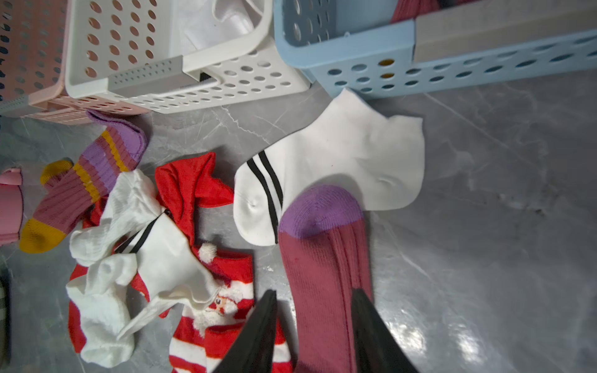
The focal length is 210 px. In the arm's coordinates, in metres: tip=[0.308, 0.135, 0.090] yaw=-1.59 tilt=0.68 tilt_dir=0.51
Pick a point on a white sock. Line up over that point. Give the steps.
White sock: at (359, 150)
Spot straight below the gripper: (344, 262)
Gap right in the picture ≈ 0.012 m
Gap up in the picture ≈ 0.082 m
Picture right, in the arm's axes = (cos(yaw), sin(yaw)) = (cos(-1.59), sin(-1.59)) = (-0.019, -1.000)
Picture up, in the arm's axes = (-sin(yaw), cos(yaw)) = (1.000, -0.019)
Move = gap right * picture right + gap up * picture up = 0.012 * (-0.019, -1.000) + 0.082 * (1.000, -0.019) = (0.082, -0.014) m
Target = tip + move = (0.308, 0.135) + (0.082, -0.014) = (0.390, 0.121) m
Length of the move = sqrt(0.082^2 + (-0.014)^2) = 0.083 m
Already lined up (within 0.02 m)? 0.083 >= 0.02, so no
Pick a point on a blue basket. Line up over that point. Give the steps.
Blue basket: at (322, 49)
Spot straight below the gripper: (344, 262)
Gap right in the picture ≈ 0.008 m, ignoring height (the point only appears left of the landing spot because of the viewpoint)
Gap up in the picture ≈ 0.109 m
Picture right, in the arm's axes = (cos(yaw), sin(yaw)) = (cos(-1.59), sin(-1.59)) = (-0.019, -1.000)
Picture up, in the arm's axes = (-sin(yaw), cos(yaw)) = (1.000, -0.019)
Move = gap right * picture right + gap up * picture up = 0.008 * (-0.019, -1.000) + 0.109 * (1.000, -0.019) = (0.109, -0.010) m
Target = tip + move = (0.308, 0.135) + (0.109, -0.010) = (0.417, 0.125) m
Length of the move = sqrt(0.109^2 + (-0.010)^2) = 0.109 m
Already lined up (within 0.02 m)? 0.109 >= 0.02, so no
